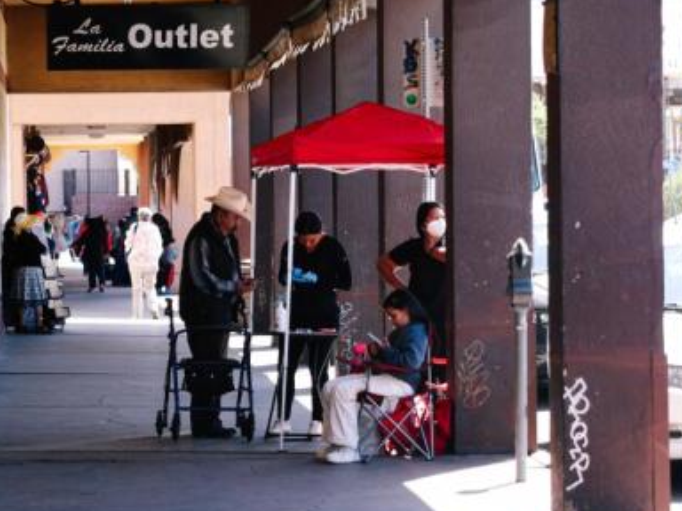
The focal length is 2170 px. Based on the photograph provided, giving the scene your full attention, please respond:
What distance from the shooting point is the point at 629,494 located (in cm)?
1088

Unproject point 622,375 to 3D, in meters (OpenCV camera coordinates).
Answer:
(1.40, 0.60, 10.92)

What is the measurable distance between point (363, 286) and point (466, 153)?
5.78m

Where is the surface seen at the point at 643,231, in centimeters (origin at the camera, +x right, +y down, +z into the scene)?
(152, -12, 1102)

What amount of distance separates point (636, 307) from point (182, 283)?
5055 millimetres

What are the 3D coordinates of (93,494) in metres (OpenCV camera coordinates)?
(-1.40, 1.35, 12.17)

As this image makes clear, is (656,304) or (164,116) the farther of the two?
(164,116)

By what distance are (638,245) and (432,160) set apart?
12.4 feet

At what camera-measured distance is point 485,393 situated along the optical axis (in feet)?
45.9

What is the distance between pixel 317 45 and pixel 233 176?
8969mm

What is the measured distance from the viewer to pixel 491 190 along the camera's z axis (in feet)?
45.6

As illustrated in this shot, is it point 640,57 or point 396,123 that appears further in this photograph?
point 396,123

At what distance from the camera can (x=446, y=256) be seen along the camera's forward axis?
14.2m

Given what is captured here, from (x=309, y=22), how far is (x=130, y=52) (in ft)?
5.65

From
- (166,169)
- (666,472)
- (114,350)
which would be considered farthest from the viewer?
(166,169)

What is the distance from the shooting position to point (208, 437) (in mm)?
15286

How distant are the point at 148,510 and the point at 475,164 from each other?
11.9ft

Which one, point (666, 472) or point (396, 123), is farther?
point (396, 123)

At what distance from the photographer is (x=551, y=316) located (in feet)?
36.2

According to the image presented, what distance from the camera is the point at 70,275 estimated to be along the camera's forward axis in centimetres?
5477

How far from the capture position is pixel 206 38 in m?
19.4

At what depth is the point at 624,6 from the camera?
11010 mm

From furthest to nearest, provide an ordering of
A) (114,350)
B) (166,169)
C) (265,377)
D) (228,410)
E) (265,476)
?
1. (166,169)
2. (114,350)
3. (265,377)
4. (228,410)
5. (265,476)
